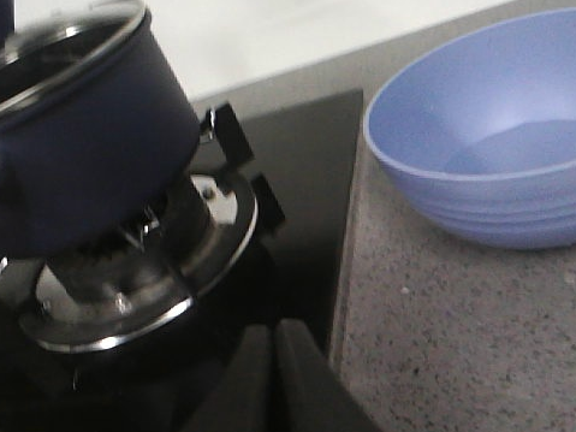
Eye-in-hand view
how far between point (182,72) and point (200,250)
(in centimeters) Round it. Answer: Just about 31 centimeters.
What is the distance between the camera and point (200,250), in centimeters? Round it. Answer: Roughly 38 centimeters.
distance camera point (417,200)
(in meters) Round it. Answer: 0.27 meters from the camera.
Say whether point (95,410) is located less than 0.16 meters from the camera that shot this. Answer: no
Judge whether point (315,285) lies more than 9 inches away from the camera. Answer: yes
